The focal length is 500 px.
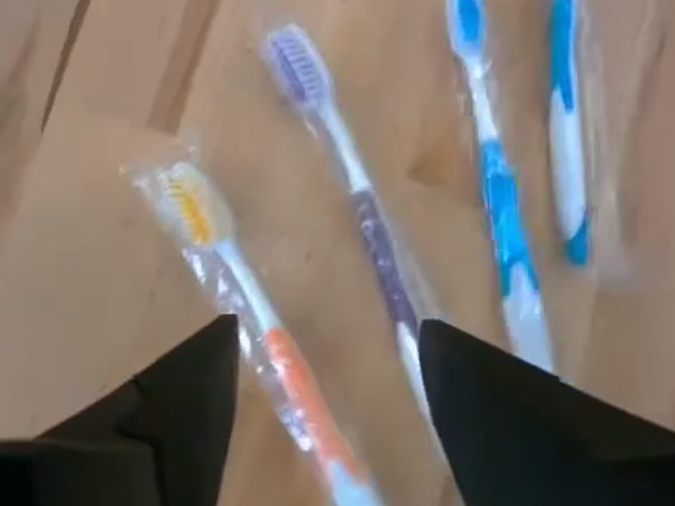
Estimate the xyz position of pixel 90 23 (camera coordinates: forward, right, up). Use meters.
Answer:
(0.169, -0.088, 0.082)

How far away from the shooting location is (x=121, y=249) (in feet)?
0.544

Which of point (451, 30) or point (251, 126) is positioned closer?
point (251, 126)

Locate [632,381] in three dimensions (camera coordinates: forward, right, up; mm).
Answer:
(211, 116, -51)

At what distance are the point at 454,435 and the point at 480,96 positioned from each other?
151 mm

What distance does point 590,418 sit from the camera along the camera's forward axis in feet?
0.220

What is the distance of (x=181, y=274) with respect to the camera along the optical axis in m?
0.170

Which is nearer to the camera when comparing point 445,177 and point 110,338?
point 110,338

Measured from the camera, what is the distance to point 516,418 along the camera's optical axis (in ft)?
0.237

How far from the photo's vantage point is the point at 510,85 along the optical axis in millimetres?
208

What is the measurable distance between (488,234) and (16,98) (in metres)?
0.179

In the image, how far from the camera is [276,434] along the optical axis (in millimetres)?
174

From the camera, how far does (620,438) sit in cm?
6.2

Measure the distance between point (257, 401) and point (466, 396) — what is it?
10.4cm

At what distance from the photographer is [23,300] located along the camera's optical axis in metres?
0.157

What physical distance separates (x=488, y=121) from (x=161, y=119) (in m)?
0.126

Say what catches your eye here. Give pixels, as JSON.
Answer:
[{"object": "orange-handled wrapped toothbrush", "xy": [250, 327]}]

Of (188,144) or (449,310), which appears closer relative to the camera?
(188,144)
